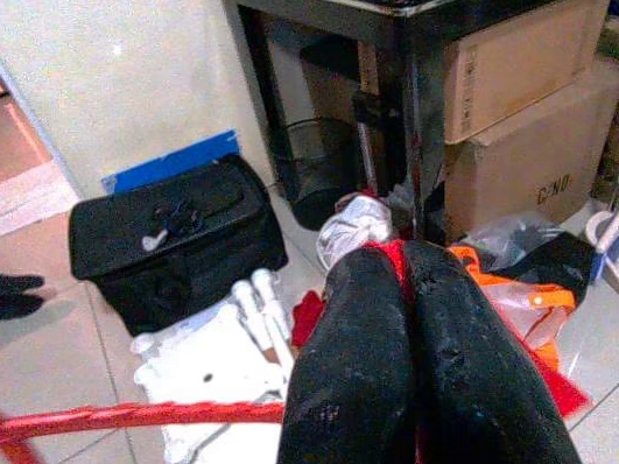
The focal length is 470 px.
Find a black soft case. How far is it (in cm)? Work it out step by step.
Location: (177, 237)
Edges: (78, 279), (275, 218)
Span in pixels = sqrt((275 - 78)^2 + (279 - 218)^2) = 206 px
Actual span: about 45.1 cm
Depth = focal length * actual span / span in pixels = 470 * 45.1 / 206 = 102.9 cm
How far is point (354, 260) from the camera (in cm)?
8.0
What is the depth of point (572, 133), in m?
1.017
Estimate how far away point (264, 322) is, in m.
1.020
